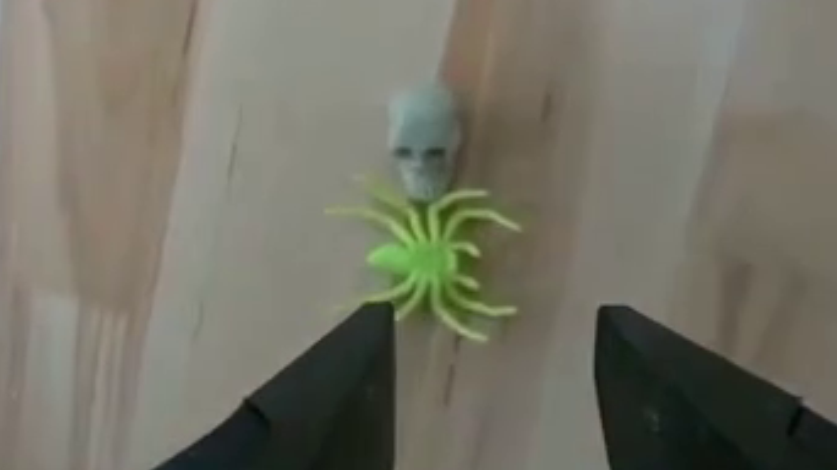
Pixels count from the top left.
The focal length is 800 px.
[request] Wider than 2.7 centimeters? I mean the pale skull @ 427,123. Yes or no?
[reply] no
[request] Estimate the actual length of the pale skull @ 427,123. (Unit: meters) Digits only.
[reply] 0.019
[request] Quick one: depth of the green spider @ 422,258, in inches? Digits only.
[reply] 5.4
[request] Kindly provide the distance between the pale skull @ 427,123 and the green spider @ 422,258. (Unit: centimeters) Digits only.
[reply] 2.3
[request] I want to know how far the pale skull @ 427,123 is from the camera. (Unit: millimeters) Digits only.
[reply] 134
